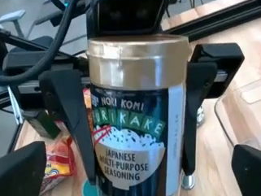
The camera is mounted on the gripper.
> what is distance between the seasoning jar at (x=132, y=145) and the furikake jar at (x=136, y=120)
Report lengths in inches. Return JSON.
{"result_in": 0.6}
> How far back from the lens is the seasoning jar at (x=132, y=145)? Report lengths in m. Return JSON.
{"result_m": 0.148}
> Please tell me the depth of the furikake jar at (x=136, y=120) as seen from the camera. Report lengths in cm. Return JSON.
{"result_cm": 14.4}
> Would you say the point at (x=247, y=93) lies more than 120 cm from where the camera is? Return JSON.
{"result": false}
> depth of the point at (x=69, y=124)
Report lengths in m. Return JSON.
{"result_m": 0.182}
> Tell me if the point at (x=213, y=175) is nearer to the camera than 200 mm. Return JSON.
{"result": false}
